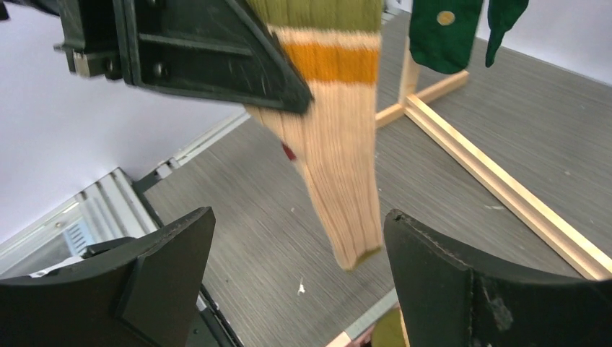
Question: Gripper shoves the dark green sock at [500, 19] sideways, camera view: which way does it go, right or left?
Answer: right

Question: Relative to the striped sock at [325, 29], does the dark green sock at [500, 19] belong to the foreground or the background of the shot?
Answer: the background

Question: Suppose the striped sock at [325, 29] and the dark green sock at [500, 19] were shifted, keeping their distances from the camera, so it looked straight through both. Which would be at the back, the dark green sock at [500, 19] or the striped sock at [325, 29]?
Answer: the dark green sock

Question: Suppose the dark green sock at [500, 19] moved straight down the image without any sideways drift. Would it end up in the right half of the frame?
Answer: yes

